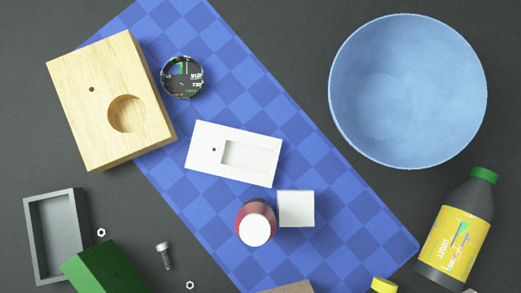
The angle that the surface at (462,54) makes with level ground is 77°.
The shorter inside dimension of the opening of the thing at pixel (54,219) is 5.3 centimeters.
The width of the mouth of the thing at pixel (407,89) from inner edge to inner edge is 17.6 centimeters.
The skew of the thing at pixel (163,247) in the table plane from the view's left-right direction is 72°.
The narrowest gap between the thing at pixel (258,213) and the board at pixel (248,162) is 1.6 centimeters.
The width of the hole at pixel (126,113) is 5.1 centimeters.
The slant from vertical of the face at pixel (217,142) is 90°.
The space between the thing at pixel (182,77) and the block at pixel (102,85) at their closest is 1.1 centimeters.
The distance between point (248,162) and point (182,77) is 15.0 centimeters.
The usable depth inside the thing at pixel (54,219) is 2.0 centimeters.
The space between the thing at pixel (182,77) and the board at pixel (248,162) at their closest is 3.1 centimeters.
